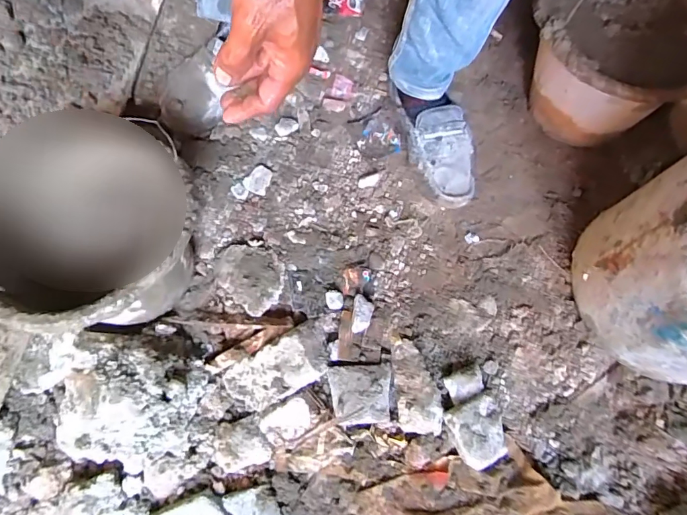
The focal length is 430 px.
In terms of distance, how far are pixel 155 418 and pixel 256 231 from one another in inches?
11.24

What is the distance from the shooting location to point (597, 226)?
57.9 centimetres

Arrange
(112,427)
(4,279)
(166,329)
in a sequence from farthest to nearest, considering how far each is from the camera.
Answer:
(166,329)
(112,427)
(4,279)

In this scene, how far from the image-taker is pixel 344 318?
23.81 inches

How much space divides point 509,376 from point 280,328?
31.3 cm

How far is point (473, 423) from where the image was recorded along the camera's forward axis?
531 mm

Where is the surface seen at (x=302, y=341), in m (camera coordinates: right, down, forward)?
(-0.053, 0.111, 0.571)

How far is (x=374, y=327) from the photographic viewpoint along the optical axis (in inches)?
23.58

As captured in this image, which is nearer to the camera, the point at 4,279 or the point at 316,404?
the point at 4,279

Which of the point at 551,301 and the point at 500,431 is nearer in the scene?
the point at 500,431

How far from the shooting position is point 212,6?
0.584 metres

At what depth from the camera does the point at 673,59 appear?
1.836 ft

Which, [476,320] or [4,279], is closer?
[4,279]

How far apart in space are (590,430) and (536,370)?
0.319ft

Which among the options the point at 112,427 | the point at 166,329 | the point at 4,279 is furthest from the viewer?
the point at 166,329

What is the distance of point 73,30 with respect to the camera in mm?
689

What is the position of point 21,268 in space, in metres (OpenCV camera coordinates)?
(-0.331, 0.011, 0.447)

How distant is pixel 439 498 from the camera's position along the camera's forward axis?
54.4cm

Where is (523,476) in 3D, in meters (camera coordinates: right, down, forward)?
(0.221, 0.269, 0.535)

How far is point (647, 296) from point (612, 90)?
0.840ft

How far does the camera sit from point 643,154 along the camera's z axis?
0.675 metres

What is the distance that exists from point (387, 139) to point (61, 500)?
2.229 ft

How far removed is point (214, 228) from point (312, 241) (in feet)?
0.498
